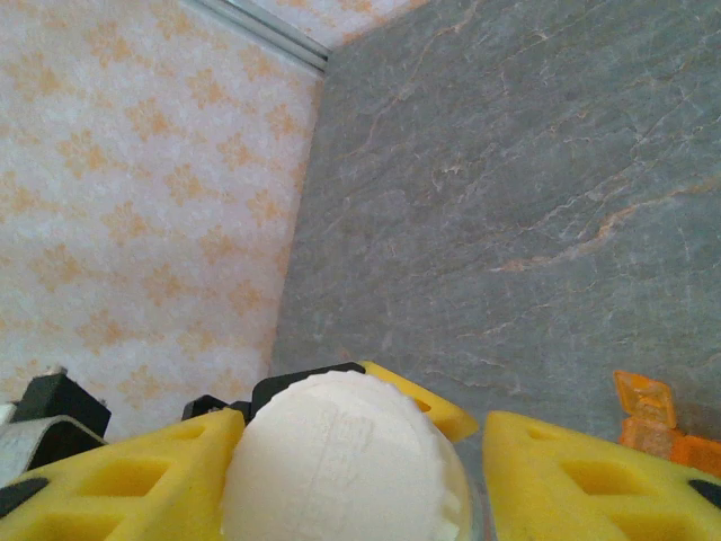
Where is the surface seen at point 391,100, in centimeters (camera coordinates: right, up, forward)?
(3.2, 20.4, 54.1)

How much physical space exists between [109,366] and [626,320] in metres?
0.59

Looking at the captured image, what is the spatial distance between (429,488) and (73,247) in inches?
23.54

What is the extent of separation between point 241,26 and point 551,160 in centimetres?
50.8

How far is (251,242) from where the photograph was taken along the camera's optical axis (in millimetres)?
685

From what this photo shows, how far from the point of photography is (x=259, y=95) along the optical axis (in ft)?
2.22

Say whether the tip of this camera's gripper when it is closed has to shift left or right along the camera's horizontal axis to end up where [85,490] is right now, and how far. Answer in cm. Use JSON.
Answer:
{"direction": "left", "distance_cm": 4.2}

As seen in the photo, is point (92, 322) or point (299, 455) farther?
point (92, 322)

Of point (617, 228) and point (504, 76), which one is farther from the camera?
point (504, 76)

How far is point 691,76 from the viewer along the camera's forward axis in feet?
0.96

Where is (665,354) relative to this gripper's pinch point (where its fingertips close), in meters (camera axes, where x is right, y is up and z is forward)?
(0.190, -0.020, 0.184)

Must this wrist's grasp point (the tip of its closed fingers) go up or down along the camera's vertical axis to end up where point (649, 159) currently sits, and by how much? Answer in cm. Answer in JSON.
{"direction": "up", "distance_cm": 11.0}

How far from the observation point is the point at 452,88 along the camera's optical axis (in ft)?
1.53

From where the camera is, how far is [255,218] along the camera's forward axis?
687mm

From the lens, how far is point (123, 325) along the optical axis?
58.1cm

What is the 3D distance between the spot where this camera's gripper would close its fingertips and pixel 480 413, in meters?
0.31

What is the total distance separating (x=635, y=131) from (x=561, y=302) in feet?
0.44

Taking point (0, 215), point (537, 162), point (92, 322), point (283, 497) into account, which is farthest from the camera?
point (92, 322)

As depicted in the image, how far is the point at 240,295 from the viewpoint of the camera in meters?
0.68

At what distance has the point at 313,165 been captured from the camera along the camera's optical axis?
0.66 meters

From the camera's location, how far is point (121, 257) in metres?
0.57

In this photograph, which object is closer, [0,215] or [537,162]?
[537,162]

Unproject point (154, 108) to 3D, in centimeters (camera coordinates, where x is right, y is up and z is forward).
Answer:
(-28.2, 21.2, 58.6)

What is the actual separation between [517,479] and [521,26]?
44.1 centimetres

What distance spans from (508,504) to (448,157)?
40.5 centimetres

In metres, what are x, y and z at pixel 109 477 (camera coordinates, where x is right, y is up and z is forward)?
(-0.041, -0.034, 0.070)

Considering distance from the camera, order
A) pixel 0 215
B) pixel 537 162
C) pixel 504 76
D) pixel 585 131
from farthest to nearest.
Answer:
1. pixel 0 215
2. pixel 504 76
3. pixel 537 162
4. pixel 585 131
